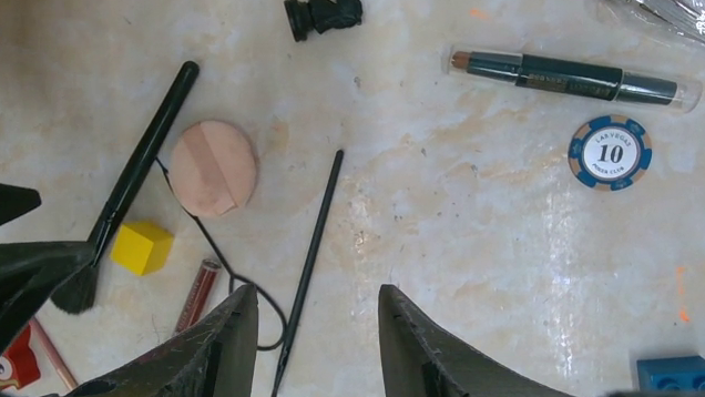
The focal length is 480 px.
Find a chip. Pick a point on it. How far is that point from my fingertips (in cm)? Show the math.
Where the fingertips would meet: at (317, 292), depth ≈ 14.9 cm
Chip: at (609, 150), depth ≈ 25.3 cm
Forward = object depth − fingertip depth = 25.3 − 14.9 = 10.4 cm
Right of the fingertips ≈ 15.2 cm
Down from the fingertips ≈ -6.1 cm
Straight-line distance = √(forward² + right² + down²) = √(10.4² + 15.2² + (-6.1)²) = 19.4 cm
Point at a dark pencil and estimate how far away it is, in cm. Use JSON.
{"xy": [338, 159], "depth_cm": 28.7}
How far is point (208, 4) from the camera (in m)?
0.295
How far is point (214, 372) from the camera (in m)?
0.088
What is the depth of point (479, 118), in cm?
26.8
